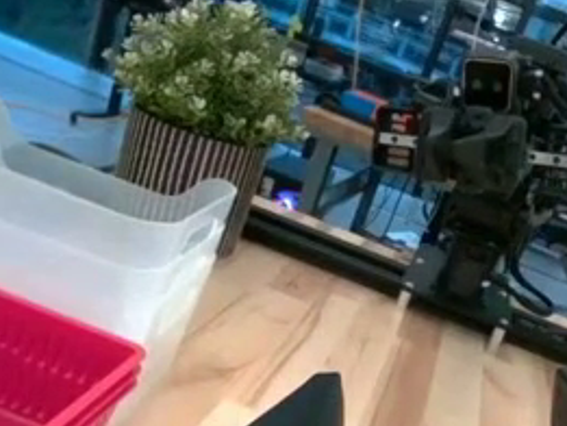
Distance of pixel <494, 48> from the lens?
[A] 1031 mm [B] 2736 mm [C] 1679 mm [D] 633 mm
[D]
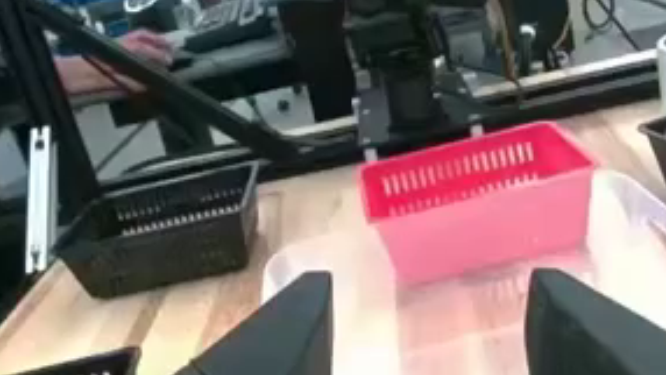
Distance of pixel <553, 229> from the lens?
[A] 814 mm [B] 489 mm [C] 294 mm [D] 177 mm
[B]
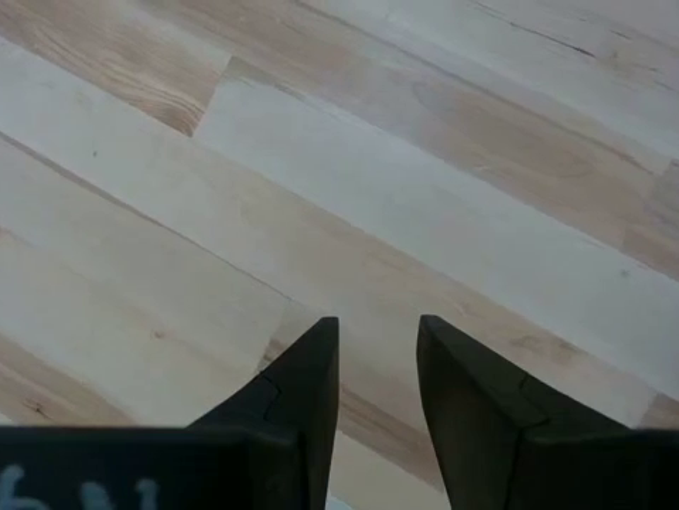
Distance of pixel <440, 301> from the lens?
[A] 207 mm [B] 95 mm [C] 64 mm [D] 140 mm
[A]
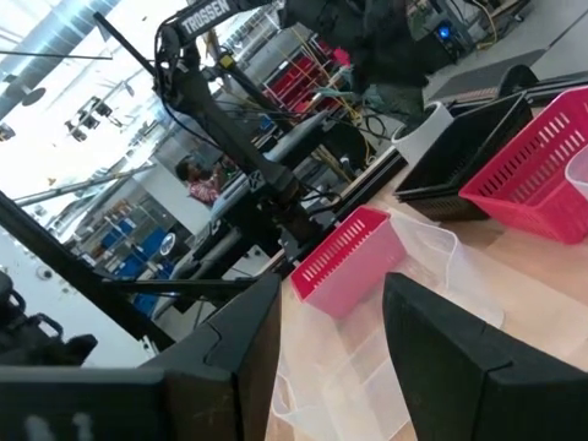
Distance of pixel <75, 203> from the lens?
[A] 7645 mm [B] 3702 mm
[B]
